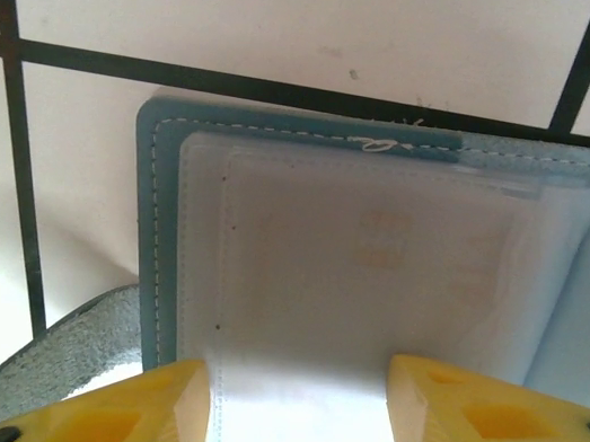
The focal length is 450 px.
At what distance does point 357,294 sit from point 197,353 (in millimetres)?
37

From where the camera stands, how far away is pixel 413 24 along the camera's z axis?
0.238ft

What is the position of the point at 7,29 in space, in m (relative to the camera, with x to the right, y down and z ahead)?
(-0.053, -0.035, 0.080)

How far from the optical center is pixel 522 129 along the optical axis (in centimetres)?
7.7

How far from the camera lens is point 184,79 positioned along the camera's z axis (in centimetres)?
8.0

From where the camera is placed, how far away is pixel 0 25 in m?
0.08

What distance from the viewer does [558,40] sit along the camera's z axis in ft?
0.23

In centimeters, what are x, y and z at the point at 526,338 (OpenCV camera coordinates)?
(4.4, 2.2, 8.5)

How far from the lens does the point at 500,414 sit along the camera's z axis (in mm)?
71

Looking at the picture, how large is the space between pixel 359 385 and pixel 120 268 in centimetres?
5.8

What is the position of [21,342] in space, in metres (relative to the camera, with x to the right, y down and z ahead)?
(-0.069, 0.031, 0.111)

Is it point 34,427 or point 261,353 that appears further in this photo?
point 261,353

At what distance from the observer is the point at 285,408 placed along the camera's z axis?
0.10 meters

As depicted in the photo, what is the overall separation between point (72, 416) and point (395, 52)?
7.8 centimetres

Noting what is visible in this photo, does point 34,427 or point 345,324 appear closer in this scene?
point 34,427

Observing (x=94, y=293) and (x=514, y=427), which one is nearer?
(x=514, y=427)

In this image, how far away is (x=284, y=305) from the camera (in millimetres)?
87

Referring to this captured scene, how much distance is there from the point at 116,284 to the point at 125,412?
0.121 ft

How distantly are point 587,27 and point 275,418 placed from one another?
0.312 ft

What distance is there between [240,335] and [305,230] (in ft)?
0.09

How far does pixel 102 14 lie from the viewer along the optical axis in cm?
7.7
